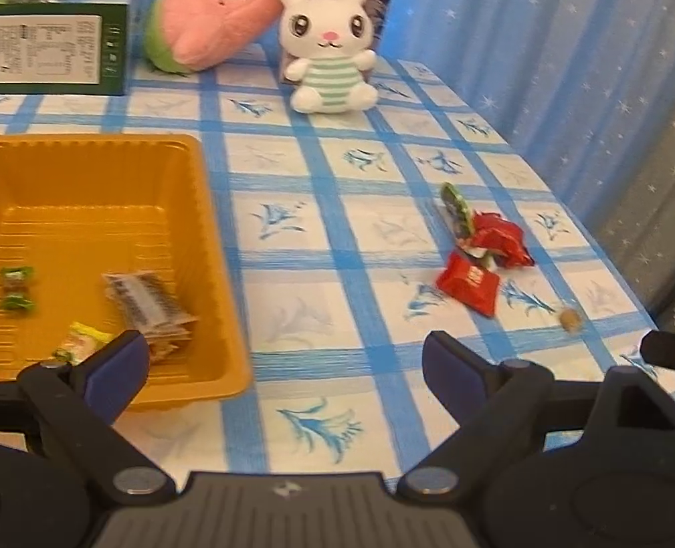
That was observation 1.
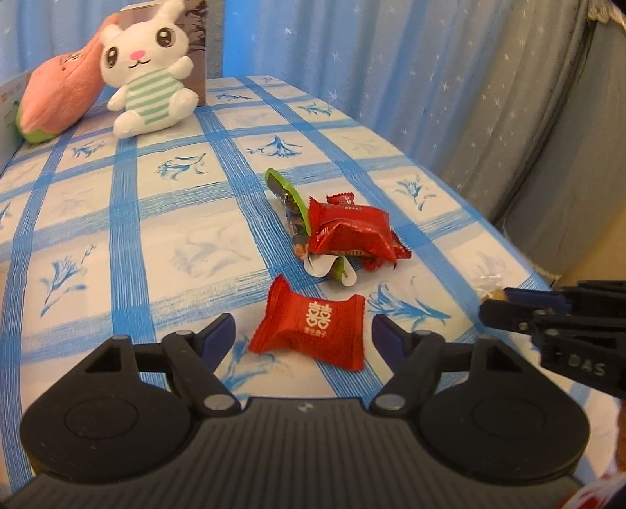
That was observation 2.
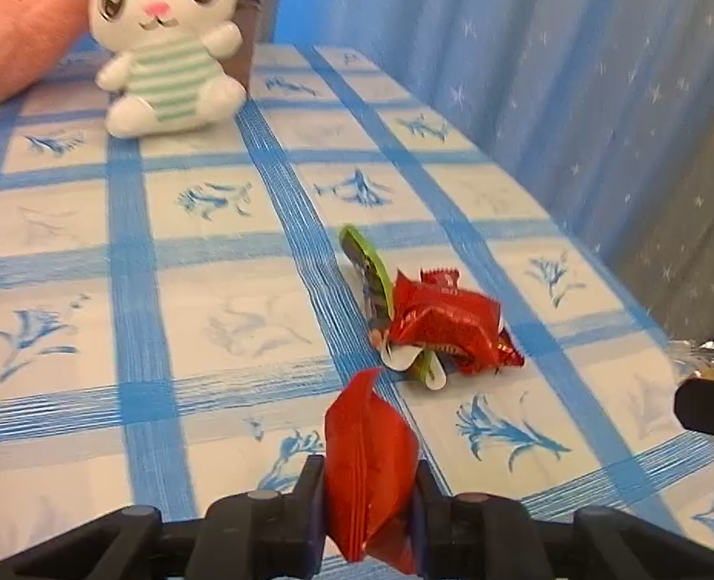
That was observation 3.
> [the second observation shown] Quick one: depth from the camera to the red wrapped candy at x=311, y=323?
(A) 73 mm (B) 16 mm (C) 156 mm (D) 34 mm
C
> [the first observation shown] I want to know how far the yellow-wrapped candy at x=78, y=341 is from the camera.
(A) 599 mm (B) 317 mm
B
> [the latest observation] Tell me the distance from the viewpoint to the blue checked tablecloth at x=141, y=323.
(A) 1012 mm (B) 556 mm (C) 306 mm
C
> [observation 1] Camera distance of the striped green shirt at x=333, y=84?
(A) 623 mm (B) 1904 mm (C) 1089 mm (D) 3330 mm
A
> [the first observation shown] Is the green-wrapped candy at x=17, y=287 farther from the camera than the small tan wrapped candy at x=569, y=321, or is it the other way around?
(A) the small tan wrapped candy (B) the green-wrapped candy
A
